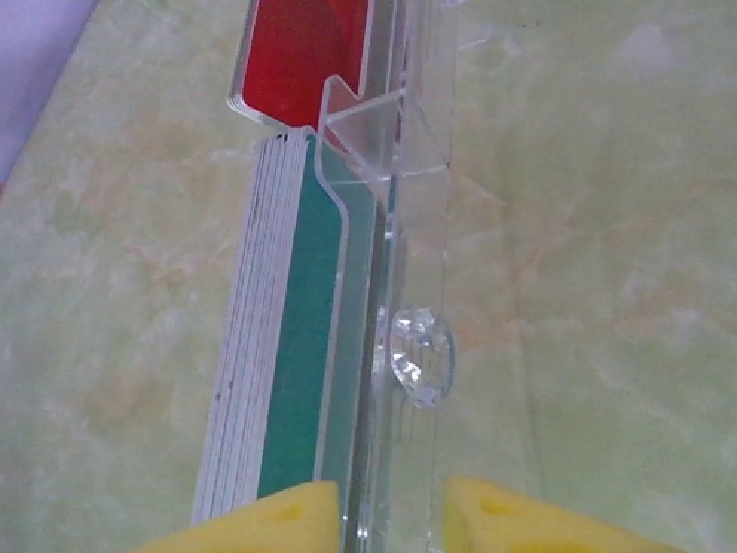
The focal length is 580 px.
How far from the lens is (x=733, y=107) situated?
0.170m

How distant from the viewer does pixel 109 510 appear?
0.886 ft

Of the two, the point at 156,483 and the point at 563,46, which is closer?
the point at 563,46

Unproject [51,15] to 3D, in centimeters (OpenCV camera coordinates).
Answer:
(-26.9, -22.1, 49.1)

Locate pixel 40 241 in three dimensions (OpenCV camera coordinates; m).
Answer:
(-0.226, -0.024, 0.400)

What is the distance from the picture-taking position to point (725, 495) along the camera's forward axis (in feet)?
0.463

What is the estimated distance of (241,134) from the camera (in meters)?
0.308

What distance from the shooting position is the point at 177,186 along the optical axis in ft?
1.070

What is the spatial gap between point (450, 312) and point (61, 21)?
1.564 feet

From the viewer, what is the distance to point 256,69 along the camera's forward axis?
0.472 ft

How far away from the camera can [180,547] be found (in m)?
0.070

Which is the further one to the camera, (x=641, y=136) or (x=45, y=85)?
(x=45, y=85)

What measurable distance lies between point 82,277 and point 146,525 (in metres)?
0.166

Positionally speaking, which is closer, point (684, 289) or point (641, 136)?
point (684, 289)

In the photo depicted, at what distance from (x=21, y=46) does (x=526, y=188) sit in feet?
1.545

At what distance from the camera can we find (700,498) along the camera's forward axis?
0.144 m

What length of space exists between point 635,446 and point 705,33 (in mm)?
132
